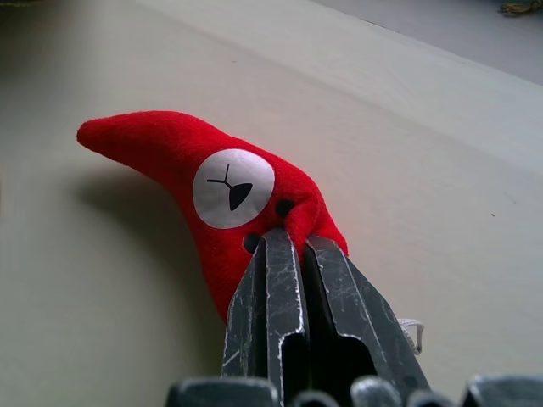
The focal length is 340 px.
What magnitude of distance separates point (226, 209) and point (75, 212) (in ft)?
0.221

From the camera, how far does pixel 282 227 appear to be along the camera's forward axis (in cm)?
9.7

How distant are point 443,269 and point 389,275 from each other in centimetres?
2.0

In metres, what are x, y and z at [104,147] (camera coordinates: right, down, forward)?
(-0.060, -0.021, 0.123)

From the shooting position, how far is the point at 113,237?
4.97 inches

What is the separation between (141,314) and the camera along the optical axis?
0.109m

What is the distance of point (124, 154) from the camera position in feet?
0.397

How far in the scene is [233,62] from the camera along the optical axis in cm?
17.7

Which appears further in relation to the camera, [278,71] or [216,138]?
[278,71]

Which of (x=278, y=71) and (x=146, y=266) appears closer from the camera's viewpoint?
(x=146, y=266)

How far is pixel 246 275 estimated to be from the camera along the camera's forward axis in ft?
0.239

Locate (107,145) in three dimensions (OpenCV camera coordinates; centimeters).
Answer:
(-5.9, -2.1, 12.2)

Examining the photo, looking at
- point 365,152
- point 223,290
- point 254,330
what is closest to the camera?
point 254,330

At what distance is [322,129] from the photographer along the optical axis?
0.502 ft

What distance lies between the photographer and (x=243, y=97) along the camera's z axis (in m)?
0.163

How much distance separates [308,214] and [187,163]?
0.044 meters

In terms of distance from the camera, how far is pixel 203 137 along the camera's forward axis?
11.3 cm

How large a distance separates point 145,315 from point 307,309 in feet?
0.215

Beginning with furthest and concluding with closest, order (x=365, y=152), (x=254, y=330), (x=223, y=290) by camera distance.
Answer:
(x=365, y=152)
(x=223, y=290)
(x=254, y=330)

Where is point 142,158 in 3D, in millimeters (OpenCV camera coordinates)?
(-44, -16, 118)

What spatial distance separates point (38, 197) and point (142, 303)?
0.212 feet

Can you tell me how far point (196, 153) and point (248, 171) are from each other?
0.062 ft
